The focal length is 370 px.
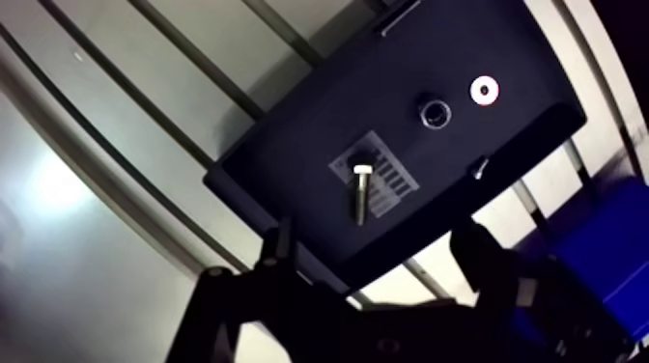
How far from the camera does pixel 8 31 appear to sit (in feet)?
0.68

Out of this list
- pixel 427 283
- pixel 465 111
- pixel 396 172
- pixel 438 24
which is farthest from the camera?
pixel 427 283

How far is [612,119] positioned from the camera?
20.3 centimetres

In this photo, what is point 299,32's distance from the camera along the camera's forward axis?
0.20 metres

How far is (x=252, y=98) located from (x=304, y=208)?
0.08 m

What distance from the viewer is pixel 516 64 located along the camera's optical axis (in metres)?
0.19

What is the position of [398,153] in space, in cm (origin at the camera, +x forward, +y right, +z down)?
(22.5, 5.4, -2.0)

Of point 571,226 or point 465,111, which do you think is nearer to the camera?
point 465,111

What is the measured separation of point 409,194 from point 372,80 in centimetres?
7.8

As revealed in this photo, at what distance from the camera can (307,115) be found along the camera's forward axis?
0.22m

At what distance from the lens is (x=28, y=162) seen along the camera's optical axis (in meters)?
0.24

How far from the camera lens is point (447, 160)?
22.4cm

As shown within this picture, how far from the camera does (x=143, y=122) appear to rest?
23.5 cm

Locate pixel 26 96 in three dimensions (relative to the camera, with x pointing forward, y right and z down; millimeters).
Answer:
(229, -230, -72)

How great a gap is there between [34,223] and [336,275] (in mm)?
273

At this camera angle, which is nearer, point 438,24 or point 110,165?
point 438,24

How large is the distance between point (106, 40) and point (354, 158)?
0.19 meters

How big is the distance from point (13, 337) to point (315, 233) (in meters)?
0.47

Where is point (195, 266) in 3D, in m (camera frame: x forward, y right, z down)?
(0.279, -0.091, 0.065)

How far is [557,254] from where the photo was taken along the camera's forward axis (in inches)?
9.48

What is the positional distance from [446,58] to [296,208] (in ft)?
0.44

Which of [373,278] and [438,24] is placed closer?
[438,24]

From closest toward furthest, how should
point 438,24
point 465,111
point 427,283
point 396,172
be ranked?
point 438,24 < point 465,111 < point 396,172 < point 427,283
